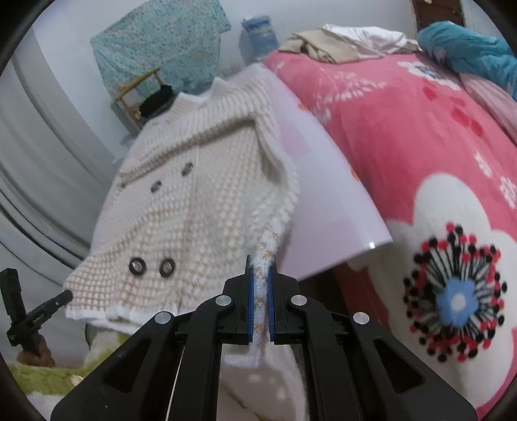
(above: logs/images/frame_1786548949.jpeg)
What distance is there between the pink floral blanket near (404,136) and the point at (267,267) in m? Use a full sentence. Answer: The point at (267,267) lies at a distance from the pink floral blanket near (404,136) of about 0.225 metres.
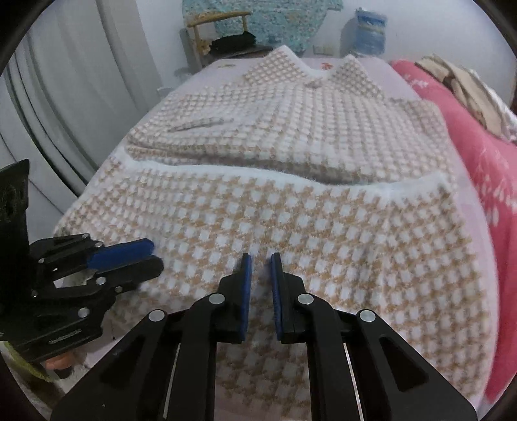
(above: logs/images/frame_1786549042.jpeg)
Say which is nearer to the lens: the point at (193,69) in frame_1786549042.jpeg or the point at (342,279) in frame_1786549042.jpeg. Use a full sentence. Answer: Comparing the point at (193,69) in frame_1786549042.jpeg and the point at (342,279) in frame_1786549042.jpeg, the smaller distance from the camera belongs to the point at (342,279) in frame_1786549042.jpeg.
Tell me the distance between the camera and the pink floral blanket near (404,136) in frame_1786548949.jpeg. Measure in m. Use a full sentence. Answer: The range from the camera to the pink floral blanket near (404,136) in frame_1786548949.jpeg is 0.187 metres.
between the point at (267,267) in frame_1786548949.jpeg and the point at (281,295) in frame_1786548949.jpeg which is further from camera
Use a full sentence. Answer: Comparing the point at (281,295) in frame_1786548949.jpeg and the point at (267,267) in frame_1786548949.jpeg, the more distant object is the point at (267,267) in frame_1786548949.jpeg.
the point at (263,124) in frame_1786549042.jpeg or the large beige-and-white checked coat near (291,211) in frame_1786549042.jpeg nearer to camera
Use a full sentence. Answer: Of the point at (263,124) in frame_1786549042.jpeg and the large beige-and-white checked coat near (291,211) in frame_1786549042.jpeg, the shallower in depth is the large beige-and-white checked coat near (291,211) in frame_1786549042.jpeg.
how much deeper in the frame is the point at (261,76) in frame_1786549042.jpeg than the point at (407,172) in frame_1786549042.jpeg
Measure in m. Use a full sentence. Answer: Measured from the camera, the point at (261,76) in frame_1786549042.jpeg sits behind the point at (407,172) in frame_1786549042.jpeg by 0.158 metres.
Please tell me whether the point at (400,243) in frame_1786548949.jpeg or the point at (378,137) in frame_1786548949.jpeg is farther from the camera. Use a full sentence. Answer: Comparing the point at (400,243) in frame_1786548949.jpeg with the point at (378,137) in frame_1786548949.jpeg, the object at greater depth is the point at (378,137) in frame_1786548949.jpeg.
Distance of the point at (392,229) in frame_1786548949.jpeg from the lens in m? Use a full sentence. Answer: The image puts the point at (392,229) in frame_1786548949.jpeg at a depth of 0.171 metres.
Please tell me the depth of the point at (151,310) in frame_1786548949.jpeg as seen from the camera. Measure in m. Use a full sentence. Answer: From where the picture was taken, the point at (151,310) in frame_1786548949.jpeg is about 0.177 metres away.
